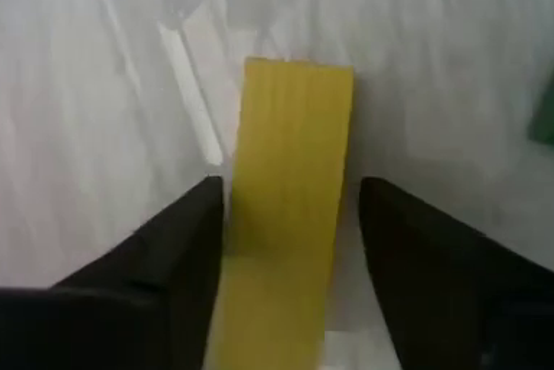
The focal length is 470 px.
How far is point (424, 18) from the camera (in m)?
0.109
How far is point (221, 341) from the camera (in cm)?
10.2
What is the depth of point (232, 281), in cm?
10.0
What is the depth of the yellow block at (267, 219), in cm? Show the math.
Real span ≈ 2.2 cm
Opposite edges: (230, 215), (335, 228)
Span in the image = √((335 − 230)² + (228 − 215)²) = 106 px
Depth = focal length × real span / span in the image = 470 × 2.2 / 106 = 9.8 cm
